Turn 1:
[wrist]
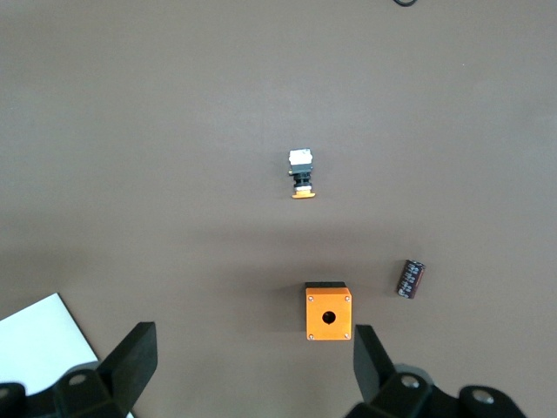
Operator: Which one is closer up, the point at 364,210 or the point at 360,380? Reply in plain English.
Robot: The point at 364,210 and the point at 360,380 differ in depth, and the closer of them is the point at 360,380.
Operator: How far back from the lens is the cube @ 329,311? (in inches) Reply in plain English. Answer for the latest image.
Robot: The cube @ 329,311 is at a depth of 21.4 in.
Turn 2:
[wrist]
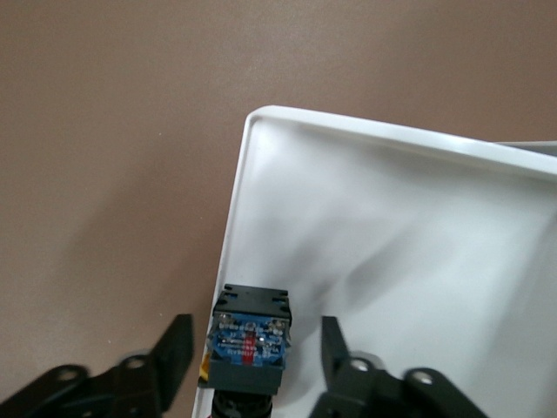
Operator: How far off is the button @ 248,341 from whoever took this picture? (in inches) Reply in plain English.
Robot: The button @ 248,341 lies at roughly 6.0 in from the camera.
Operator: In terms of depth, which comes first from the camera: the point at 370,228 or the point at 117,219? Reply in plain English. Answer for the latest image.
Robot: For the point at 370,228 versus the point at 117,219, closer to the camera is the point at 370,228.
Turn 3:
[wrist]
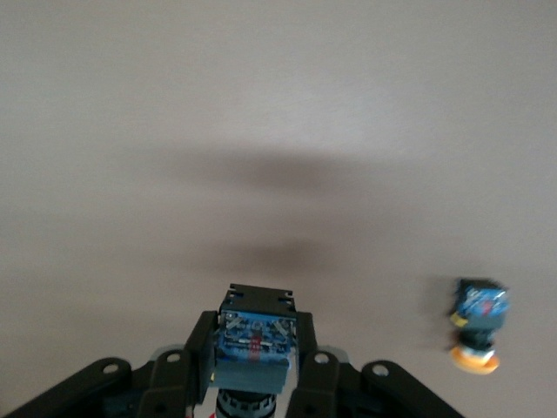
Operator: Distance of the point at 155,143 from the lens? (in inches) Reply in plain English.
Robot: Judging by eye, the point at 155,143 is 12.3 in from the camera.
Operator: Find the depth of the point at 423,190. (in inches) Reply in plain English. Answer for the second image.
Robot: The point at 423,190 lies at roughly 7.0 in from the camera.
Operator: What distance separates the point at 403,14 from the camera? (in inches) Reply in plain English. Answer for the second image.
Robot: The depth of the point at 403,14 is 10.9 in.
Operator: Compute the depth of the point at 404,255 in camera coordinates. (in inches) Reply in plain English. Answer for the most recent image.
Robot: Seen from the camera, the point at 404,255 lies at a depth of 12.5 in.
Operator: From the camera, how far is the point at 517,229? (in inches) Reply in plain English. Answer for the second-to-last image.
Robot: The point at 517,229 is at a depth of 7.0 in.
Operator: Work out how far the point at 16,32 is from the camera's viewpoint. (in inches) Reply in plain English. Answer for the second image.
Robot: From the lens, the point at 16,32 is about 11.0 in away.
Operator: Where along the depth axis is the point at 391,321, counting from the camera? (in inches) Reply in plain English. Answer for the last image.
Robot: From where the picture was taken, the point at 391,321 is about 13.1 in away.
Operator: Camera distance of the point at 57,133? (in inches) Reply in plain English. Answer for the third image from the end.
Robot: The point at 57,133 has a depth from the camera of 22.8 in.
